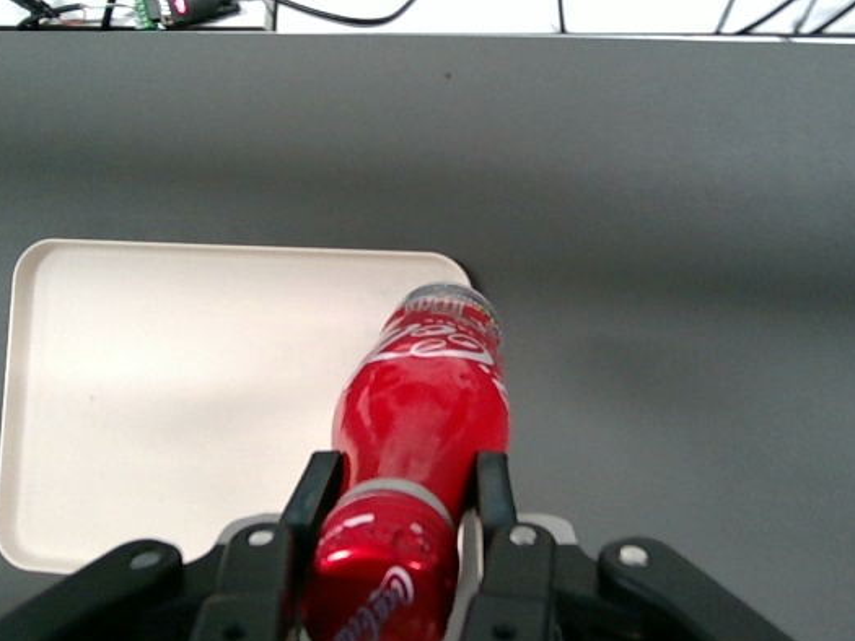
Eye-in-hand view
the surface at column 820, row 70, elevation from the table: 0.0 centimetres.
